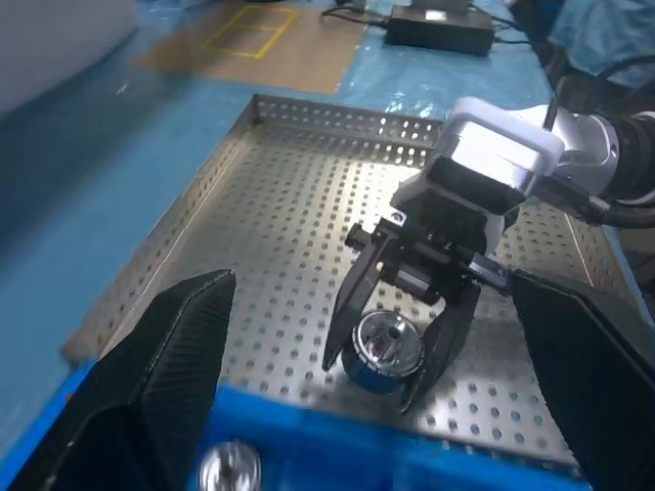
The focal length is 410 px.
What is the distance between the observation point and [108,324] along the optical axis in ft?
1.00

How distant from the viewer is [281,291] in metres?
0.36

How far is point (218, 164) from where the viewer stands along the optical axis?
464 millimetres

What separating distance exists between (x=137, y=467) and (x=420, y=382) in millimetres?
161

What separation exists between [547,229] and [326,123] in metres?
0.29

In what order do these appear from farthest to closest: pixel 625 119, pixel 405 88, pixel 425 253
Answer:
1. pixel 405 88
2. pixel 625 119
3. pixel 425 253

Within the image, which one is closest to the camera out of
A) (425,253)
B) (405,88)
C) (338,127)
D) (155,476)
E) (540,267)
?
(155,476)

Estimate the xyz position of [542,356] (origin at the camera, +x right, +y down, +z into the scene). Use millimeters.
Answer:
(46, 23, 85)

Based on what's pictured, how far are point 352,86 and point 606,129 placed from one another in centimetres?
44.5

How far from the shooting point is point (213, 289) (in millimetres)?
88

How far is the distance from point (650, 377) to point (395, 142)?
1.609 feet

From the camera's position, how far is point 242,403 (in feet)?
0.74

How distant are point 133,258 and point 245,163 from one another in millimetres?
198

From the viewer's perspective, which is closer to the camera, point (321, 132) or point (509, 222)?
point (509, 222)

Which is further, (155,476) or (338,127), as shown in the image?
(338,127)

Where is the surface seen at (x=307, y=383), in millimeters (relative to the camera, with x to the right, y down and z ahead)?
(-15, 97, 296)

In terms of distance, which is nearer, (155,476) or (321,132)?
(155,476)

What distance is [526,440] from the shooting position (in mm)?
266

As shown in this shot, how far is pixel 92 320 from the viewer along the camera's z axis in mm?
291

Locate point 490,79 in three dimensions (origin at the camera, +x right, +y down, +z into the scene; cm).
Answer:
(28.4, -30.1, 69.2)

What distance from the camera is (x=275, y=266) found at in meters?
0.38

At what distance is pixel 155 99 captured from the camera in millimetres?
596
